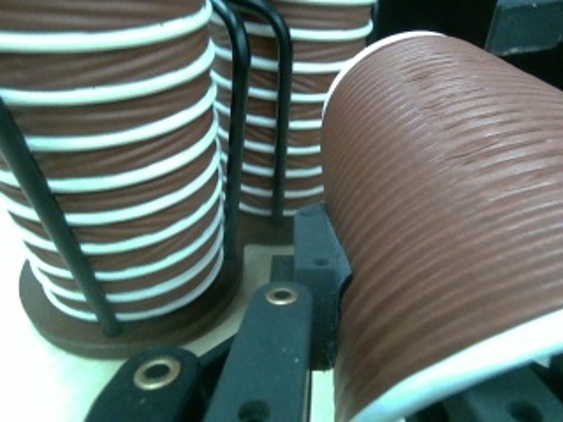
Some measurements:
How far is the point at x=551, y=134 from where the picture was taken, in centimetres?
6.8 cm.
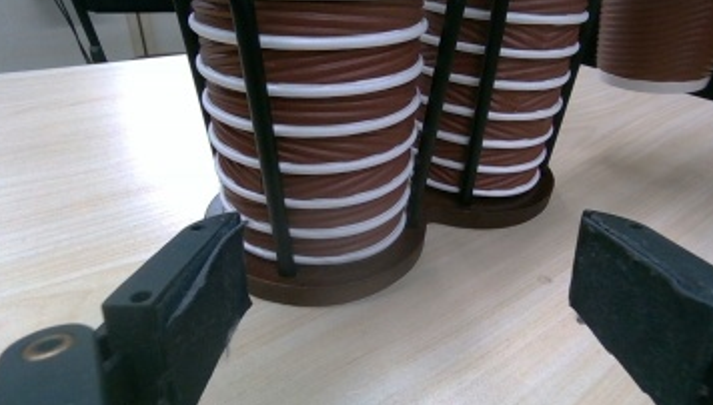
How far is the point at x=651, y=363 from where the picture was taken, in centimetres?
7.3 cm.
